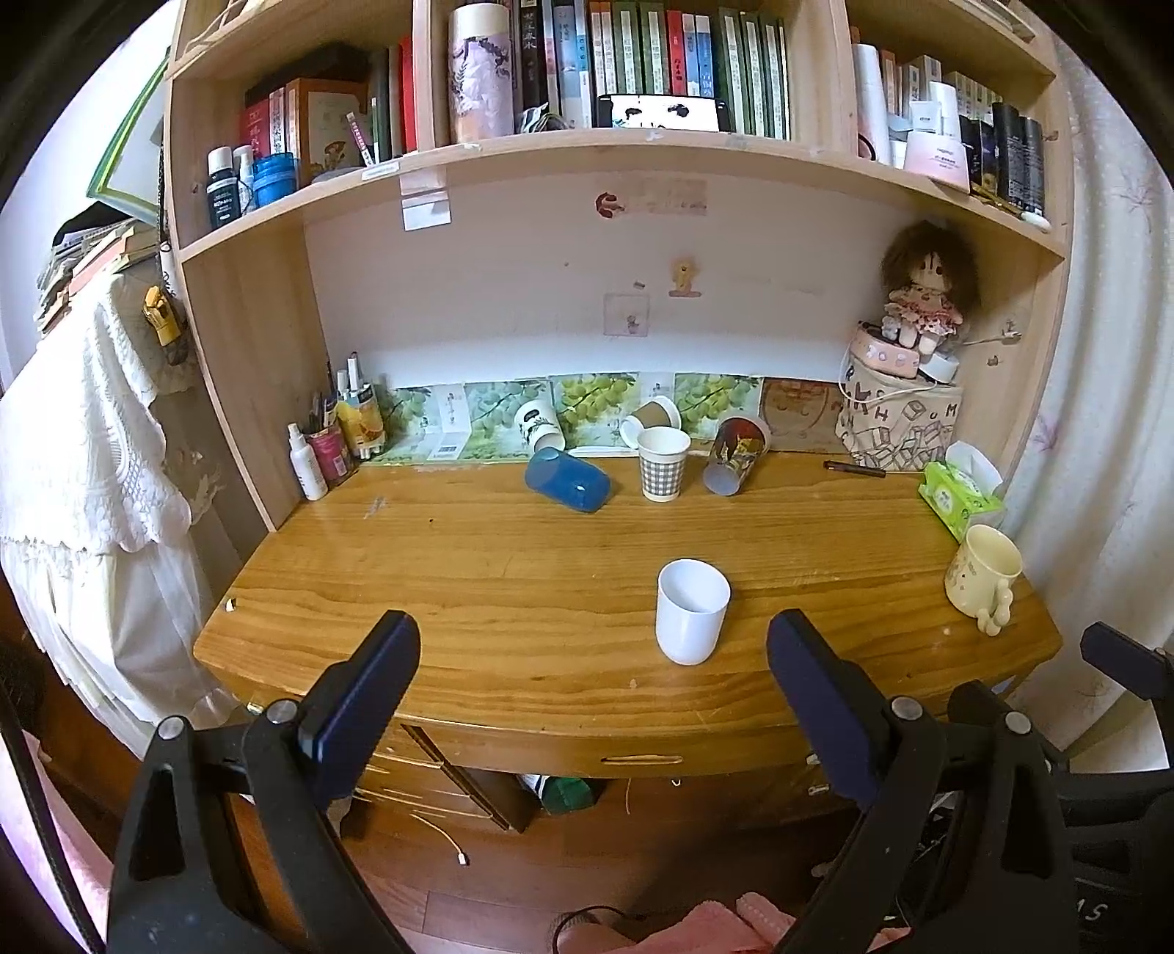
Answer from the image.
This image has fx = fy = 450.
what is distance of the white cup at pixel (690, 591) to the camera
Approx. 0.389 metres
How wide is the white cup at pixel (690, 591), so I know how far to open the claw?
Approx. 0.057 metres
distance from camera to the printed cup at pixel (658, 412)?
Approx. 0.697 metres
